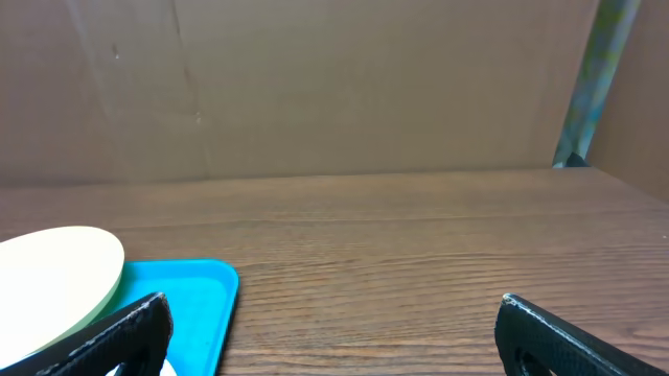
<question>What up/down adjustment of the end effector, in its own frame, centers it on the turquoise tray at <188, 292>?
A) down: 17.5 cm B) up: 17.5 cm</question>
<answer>A) down: 17.5 cm</answer>
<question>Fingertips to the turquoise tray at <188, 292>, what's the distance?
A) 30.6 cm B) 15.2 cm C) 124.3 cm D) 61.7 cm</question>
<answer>A) 30.6 cm</answer>
